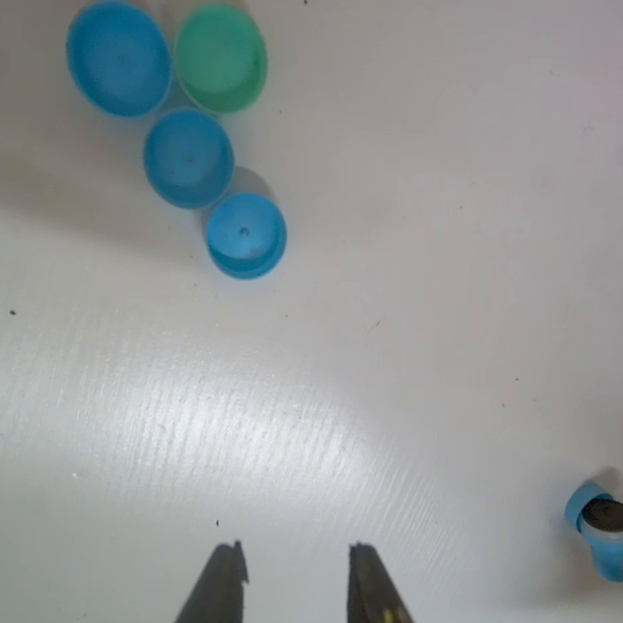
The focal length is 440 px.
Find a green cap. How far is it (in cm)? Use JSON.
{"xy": [219, 57], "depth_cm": 12.6}
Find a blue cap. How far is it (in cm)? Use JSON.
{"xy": [119, 55], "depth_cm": 12.0}
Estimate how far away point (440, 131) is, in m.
0.16
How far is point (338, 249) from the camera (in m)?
0.16
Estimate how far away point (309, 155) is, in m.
0.14
